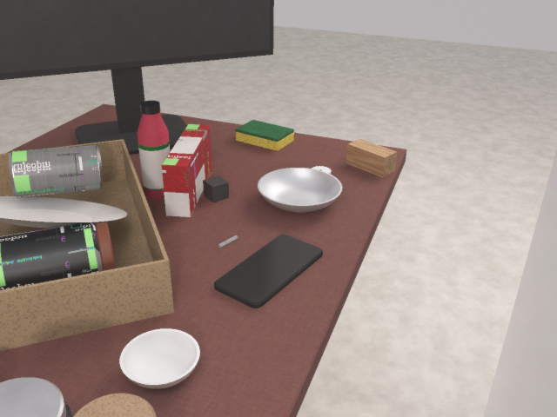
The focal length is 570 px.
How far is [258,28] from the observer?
1150mm

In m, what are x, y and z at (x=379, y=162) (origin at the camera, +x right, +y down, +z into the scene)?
(0.177, -0.082, 1.004)

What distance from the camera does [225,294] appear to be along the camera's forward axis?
709 mm

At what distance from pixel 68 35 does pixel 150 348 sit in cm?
65.5

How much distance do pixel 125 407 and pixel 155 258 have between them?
0.338 metres

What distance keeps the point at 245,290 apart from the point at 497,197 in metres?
1.906

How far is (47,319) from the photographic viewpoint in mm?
623

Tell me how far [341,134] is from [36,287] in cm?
246.0

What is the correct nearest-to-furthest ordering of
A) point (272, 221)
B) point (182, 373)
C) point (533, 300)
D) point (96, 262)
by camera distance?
point (182, 373)
point (96, 262)
point (272, 221)
point (533, 300)

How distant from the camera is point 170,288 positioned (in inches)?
26.10

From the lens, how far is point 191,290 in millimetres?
719

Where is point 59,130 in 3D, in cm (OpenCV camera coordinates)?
(-45.4, -16.1, 118.2)

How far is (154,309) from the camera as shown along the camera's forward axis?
2.194ft

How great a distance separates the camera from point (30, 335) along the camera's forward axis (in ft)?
2.052

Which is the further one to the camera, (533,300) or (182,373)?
(533,300)

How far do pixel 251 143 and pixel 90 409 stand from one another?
77.0 centimetres

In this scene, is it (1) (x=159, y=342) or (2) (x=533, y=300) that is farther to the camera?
(2) (x=533, y=300)

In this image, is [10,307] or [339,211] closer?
[10,307]

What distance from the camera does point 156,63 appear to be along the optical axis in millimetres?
1102

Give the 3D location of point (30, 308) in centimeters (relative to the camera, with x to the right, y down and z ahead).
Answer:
(-26.5, 10.7, 61.0)

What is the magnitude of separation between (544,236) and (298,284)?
0.502 metres

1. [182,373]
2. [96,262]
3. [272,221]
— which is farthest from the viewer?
[272,221]

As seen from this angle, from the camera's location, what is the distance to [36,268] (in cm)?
64.7
